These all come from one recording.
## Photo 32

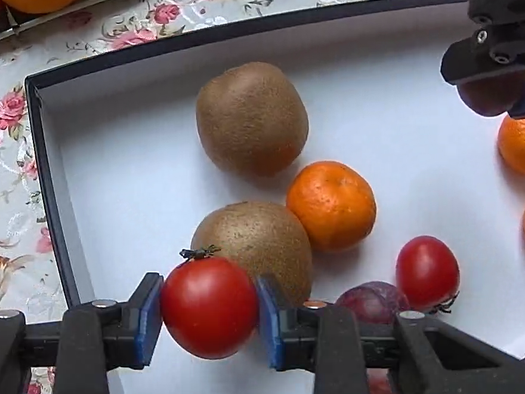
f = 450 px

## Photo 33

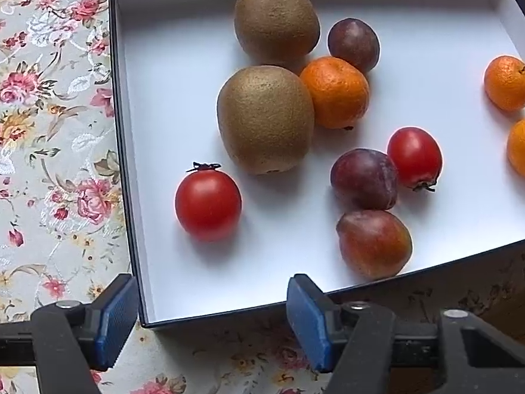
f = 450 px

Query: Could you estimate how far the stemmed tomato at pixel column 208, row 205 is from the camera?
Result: The distance between the camera and the stemmed tomato at pixel column 208, row 205 comes out to 21.6 centimeters.
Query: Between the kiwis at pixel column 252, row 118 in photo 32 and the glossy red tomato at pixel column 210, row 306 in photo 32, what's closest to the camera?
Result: Of the glossy red tomato at pixel column 210, row 306 in photo 32 and the kiwis at pixel column 252, row 118 in photo 32, the one nearer the lens is the glossy red tomato.
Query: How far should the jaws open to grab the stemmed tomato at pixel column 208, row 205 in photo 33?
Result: For the stemmed tomato at pixel column 208, row 205 in photo 33, the width is 3.5 centimeters.
